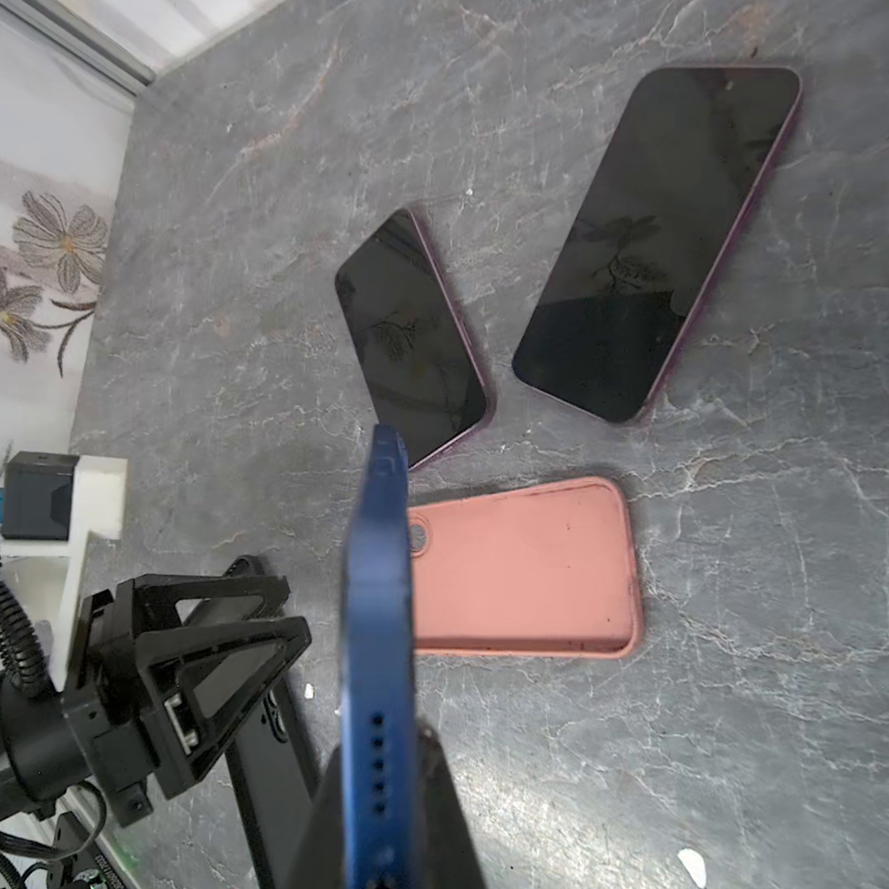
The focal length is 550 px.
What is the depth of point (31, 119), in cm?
61.4
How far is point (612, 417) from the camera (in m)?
0.25
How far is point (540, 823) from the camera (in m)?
0.25
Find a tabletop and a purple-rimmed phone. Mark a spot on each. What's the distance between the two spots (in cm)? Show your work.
Tabletop: pixel (847, 671), depth: about 19.2 cm
Purple-rimmed phone: pixel (660, 243), depth: about 24.2 cm
Gap across the image: about 16.4 cm
Depth gap = 24.2 - 19.2 = 5.0 cm
Distance = sqrt(gap across the image^2 + depth gap^2) = sqrt(16.4^2 + 5.0^2) = 17.1 cm
